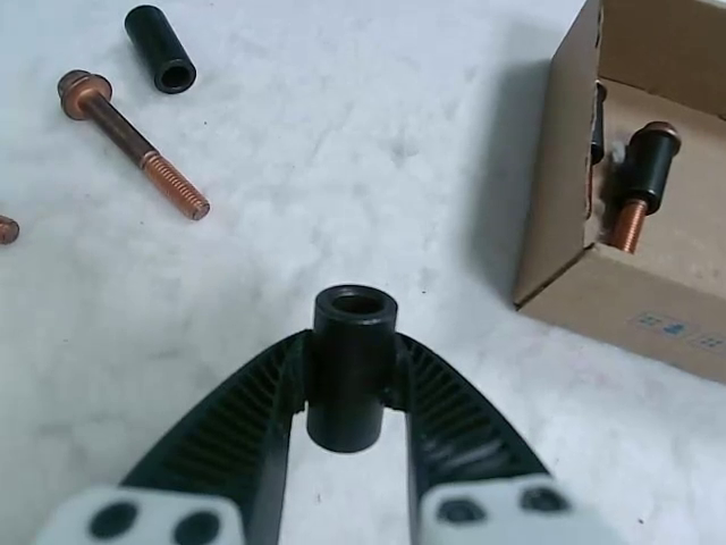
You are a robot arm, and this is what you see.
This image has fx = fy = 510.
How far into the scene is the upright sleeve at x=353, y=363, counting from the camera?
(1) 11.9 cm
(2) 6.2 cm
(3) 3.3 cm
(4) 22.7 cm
1
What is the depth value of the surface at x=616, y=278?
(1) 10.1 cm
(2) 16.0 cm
2
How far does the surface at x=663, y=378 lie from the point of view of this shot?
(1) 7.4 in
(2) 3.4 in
1
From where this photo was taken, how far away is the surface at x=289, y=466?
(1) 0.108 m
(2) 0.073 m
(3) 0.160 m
3
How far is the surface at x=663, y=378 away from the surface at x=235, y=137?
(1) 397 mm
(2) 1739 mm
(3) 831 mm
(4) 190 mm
4
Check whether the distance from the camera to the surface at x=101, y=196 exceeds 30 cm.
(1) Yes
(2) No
2
